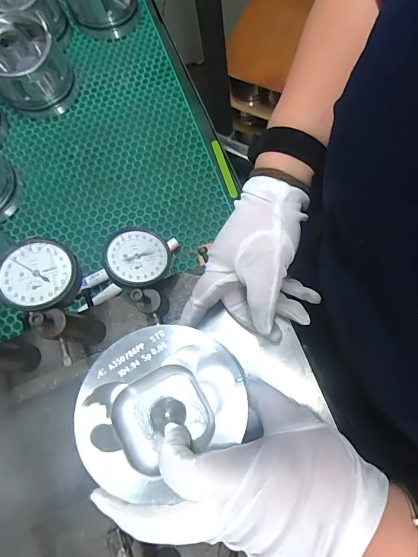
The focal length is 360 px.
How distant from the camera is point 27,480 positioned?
328 millimetres

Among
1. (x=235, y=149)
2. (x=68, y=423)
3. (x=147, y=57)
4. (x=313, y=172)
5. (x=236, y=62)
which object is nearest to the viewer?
(x=313, y=172)

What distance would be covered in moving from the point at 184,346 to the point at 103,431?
67 millimetres

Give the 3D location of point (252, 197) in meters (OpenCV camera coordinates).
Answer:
(0.036, -0.062, 0.272)

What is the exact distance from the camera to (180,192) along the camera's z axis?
0.527 meters

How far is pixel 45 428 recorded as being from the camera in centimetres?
33.8

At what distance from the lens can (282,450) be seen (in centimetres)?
21.8

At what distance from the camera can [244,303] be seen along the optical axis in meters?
0.315

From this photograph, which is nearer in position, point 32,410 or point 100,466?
point 100,466

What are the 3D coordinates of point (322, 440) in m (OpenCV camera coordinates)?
(0.075, 0.104, 0.226)

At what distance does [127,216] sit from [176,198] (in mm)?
72

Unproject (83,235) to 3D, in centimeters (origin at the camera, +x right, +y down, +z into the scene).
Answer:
(-16.0, -5.9, 52.5)

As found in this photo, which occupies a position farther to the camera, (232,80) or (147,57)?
(232,80)

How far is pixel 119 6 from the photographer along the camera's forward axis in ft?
1.925

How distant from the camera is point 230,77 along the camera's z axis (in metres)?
0.964

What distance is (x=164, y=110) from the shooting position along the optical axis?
567mm

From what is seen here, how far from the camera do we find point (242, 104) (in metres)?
1.055

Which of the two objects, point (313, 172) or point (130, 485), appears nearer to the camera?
point (130, 485)

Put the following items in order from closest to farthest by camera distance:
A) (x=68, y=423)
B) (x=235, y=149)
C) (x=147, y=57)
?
(x=68, y=423) → (x=147, y=57) → (x=235, y=149)

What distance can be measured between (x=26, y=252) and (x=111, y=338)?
0.344 feet

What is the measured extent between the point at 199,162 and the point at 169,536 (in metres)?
0.452

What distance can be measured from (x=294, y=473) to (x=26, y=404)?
24.3cm

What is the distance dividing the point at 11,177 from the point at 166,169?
214mm
